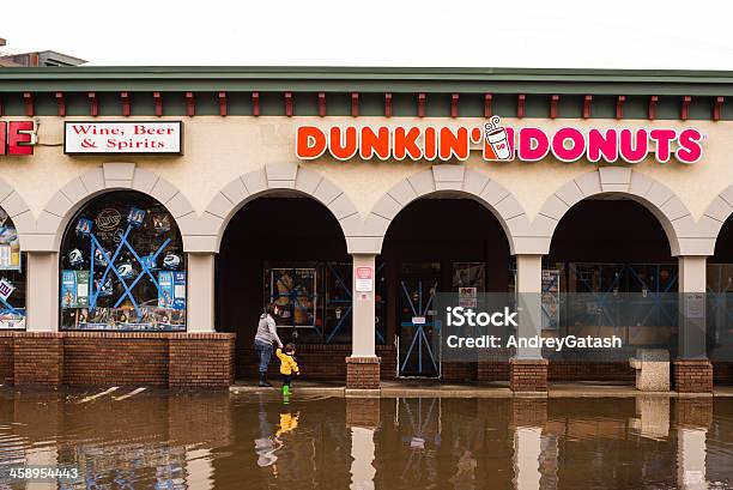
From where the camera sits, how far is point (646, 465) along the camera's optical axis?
12.2 m

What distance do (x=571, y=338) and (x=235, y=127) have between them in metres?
9.04

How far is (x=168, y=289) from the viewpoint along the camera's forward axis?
754 inches

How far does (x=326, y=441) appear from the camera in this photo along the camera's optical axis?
1355 centimetres

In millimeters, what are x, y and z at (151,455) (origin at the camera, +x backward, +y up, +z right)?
(-12391, -2809, -2865)

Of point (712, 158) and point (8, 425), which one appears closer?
point (8, 425)

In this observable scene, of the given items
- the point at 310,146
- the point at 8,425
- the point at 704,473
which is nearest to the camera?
the point at 704,473

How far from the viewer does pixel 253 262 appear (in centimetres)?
2159

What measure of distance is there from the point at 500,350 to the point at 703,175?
19.0ft

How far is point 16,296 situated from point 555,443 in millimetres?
11724

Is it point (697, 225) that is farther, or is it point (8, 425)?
point (697, 225)

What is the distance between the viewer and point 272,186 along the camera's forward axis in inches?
725

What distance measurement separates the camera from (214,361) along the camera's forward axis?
1856 centimetres

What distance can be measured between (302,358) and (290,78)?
6642 millimetres

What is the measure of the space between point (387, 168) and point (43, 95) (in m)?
7.04

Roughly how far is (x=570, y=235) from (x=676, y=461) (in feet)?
32.5

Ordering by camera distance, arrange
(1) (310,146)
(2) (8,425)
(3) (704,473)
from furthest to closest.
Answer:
(1) (310,146)
(2) (8,425)
(3) (704,473)

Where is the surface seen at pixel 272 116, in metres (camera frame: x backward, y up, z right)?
(-18.55, 2.56, -1.88)

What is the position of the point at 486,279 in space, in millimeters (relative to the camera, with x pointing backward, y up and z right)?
(-21438, -801, 2775)

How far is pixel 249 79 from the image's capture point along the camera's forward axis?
18.2m

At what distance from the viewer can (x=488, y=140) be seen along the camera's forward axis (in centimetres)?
1841

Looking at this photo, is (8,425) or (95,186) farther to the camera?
(95,186)

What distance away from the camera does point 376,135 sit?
720 inches
